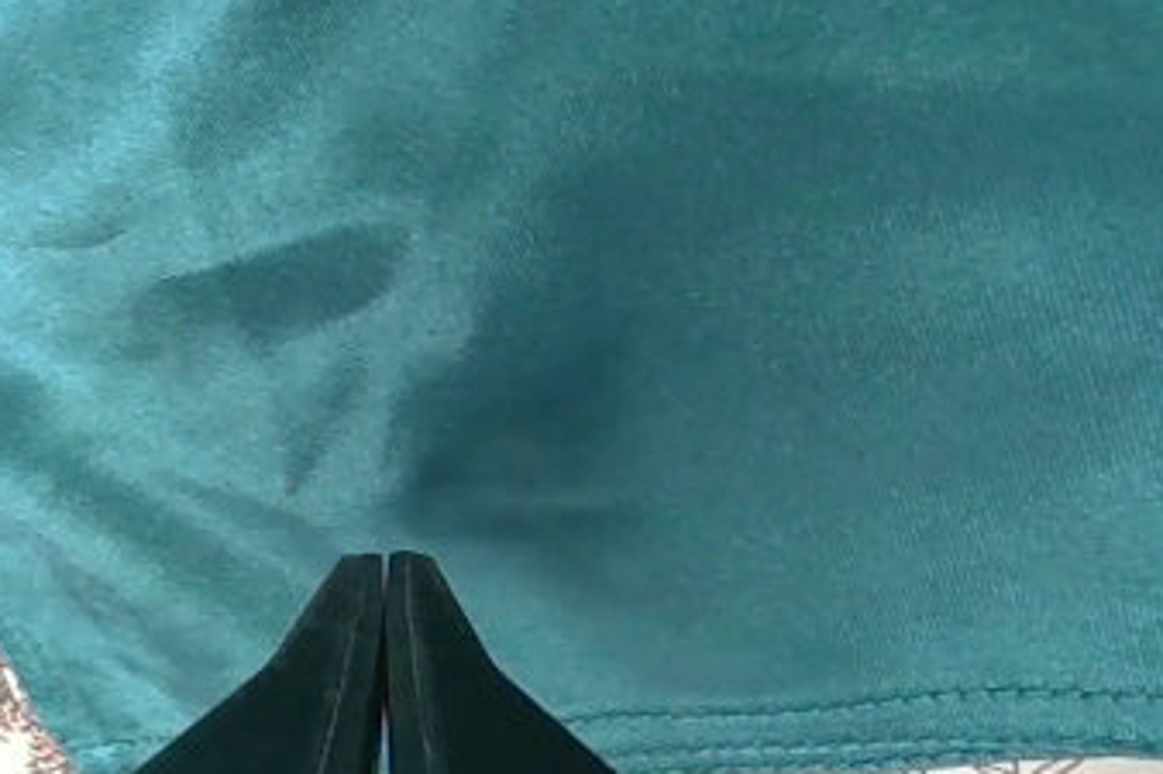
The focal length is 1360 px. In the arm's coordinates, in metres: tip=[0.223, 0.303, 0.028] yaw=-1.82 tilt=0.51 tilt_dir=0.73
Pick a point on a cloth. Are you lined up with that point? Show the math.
Cloth: at (765, 118)
Where the gripper would land: (430, 520)
Offset right in the picture ≈ 0.031 m
Offset up in the picture ≈ 0.055 m
Picture right, in the arm's axes = (cos(yaw), sin(yaw)) = (cos(-1.82), sin(-1.82)) = (-0.247, -0.969)
Picture up, in the arm's axes = (-sin(yaw), cos(yaw)) = (0.969, -0.247)
Move = offset right * picture right + offset up * picture up = 0.031 * (-0.247, -0.969) + 0.055 * (0.969, -0.247) = (0.046, -0.044) m
Goal = tip + move = (0.223, 0.303) + (0.046, -0.044) = (0.269, 0.259) m
Length of the move = sqrt(0.046^2 + (-0.044)^2) = 0.064 m
Lined up (within 0.02 m)? 0.064 >= 0.02, so no
